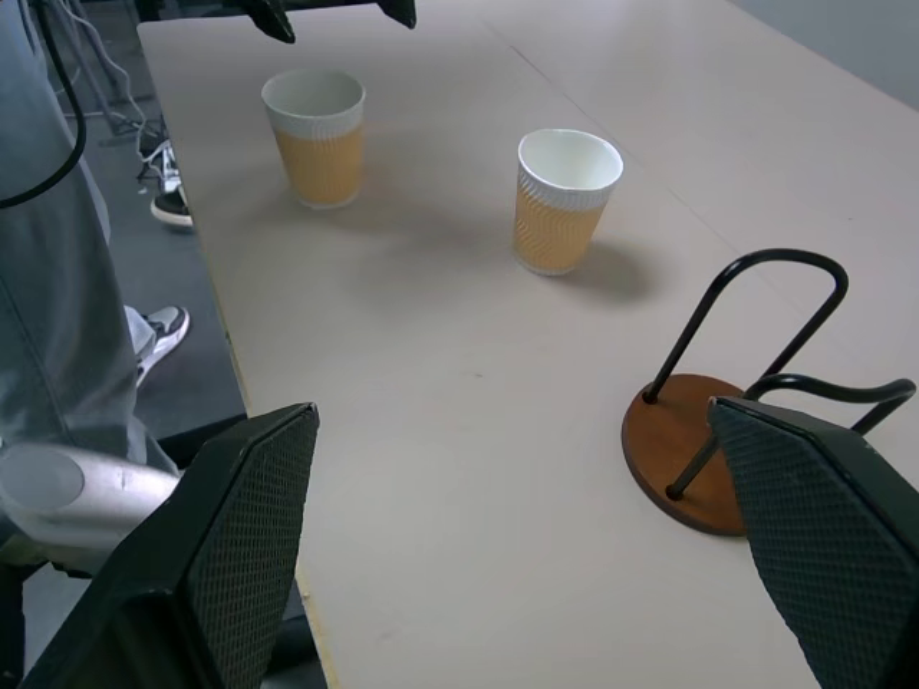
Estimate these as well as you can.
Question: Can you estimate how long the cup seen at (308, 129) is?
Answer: approx. 4 inches

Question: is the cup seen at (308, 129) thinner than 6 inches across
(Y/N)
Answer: Y

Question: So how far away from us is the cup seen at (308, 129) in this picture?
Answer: approx. 15 inches

